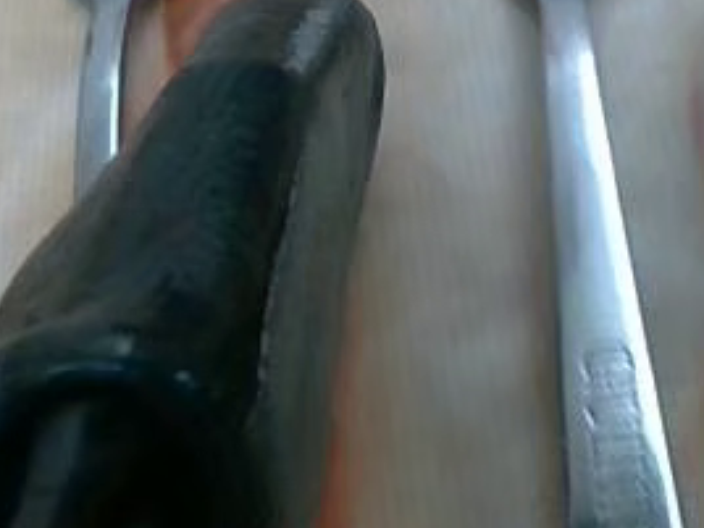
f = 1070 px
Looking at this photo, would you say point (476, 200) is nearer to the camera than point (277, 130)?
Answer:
No
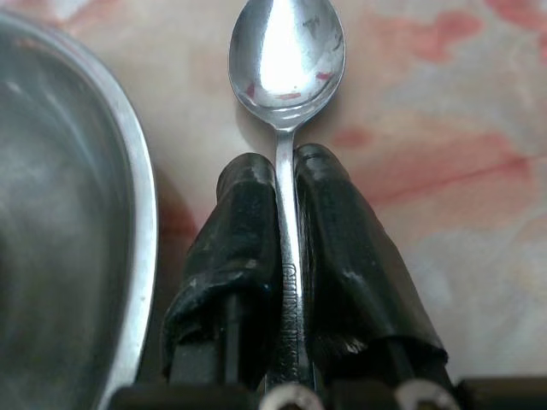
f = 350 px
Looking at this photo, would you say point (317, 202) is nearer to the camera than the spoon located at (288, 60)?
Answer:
Yes
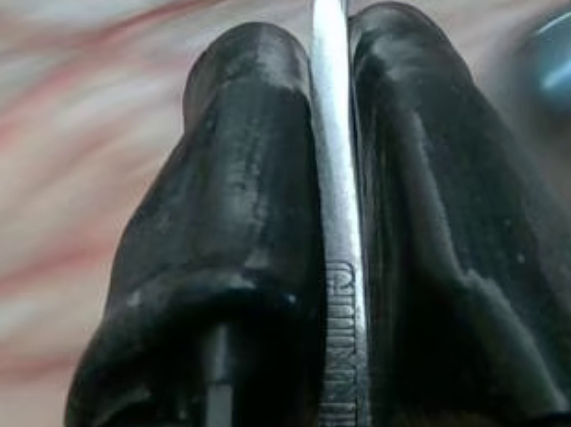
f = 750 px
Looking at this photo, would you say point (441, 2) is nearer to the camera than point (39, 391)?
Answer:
No
